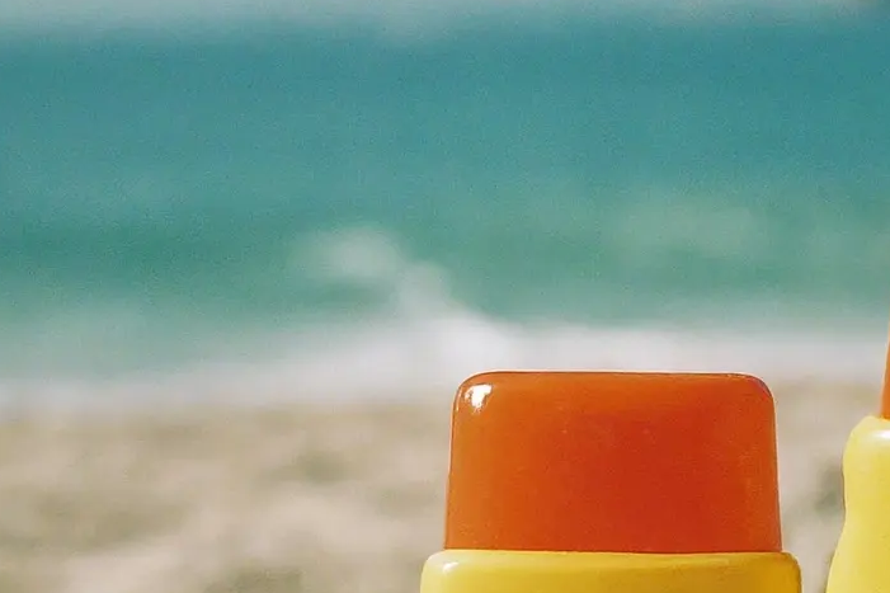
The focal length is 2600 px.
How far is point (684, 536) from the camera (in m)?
0.48
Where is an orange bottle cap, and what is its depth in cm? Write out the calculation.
Position in the image: (613, 465)
Edges: (453, 461), (772, 465)
Span in the image = √((772 − 453)² + (465 − 461)²) = 319 px
Actual span ≈ 5.9 cm
Depth = focal length × actual span ÷ span in the image = 2600 × 5.9 ÷ 319 = 48.1 cm
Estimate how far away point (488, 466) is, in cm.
48.1
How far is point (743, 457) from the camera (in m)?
0.48
